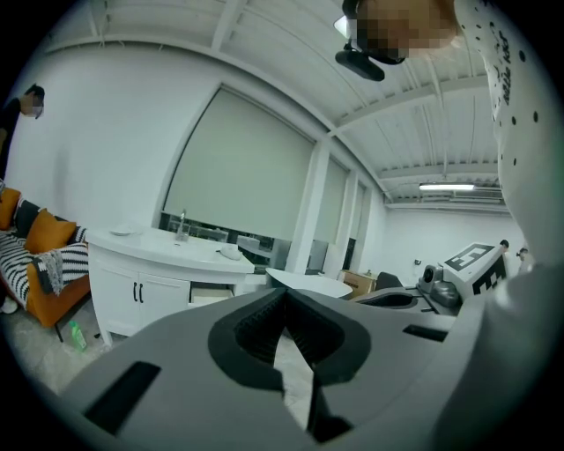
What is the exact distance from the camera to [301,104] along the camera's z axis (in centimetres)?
139.3

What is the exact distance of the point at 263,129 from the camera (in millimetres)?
1461

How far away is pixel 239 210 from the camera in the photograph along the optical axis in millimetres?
1405

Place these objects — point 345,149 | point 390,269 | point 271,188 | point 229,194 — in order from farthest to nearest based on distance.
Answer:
point 390,269
point 345,149
point 271,188
point 229,194

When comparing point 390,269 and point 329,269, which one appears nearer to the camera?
point 329,269

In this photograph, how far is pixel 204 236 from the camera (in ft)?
5.357

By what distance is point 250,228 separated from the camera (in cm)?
149.7

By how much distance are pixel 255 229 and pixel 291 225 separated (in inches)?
20.81

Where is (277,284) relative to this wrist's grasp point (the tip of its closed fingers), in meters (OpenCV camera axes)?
(-0.057, 0.447, 0.925)

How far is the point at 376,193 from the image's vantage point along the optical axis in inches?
122.02

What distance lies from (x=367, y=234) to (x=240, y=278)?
10.204ft

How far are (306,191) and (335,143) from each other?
1.068 metres

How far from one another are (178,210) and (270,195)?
102.5 cm

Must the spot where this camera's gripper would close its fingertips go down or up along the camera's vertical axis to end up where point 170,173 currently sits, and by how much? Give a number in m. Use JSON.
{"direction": "up", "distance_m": 0.514}

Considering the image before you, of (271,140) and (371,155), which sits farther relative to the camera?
(371,155)

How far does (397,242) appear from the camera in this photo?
128.91 inches

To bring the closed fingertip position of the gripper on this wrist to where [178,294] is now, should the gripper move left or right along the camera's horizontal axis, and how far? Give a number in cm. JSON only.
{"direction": "left", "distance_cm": 60.9}

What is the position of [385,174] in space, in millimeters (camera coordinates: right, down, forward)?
(2408, -1168, 2563)

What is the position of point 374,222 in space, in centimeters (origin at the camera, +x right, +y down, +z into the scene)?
(242.3, -5.1, 309.8)

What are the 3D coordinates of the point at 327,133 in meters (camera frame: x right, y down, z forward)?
(0.714, -1.472, 1.840)

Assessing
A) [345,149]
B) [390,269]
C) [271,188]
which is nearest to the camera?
[271,188]

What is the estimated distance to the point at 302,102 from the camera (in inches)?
53.66

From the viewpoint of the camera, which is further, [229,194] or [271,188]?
[271,188]

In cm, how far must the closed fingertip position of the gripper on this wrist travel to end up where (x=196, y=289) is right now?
87.9

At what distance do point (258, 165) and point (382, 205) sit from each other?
3.835m

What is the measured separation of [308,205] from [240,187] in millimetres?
926

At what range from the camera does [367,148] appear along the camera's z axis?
2.091m
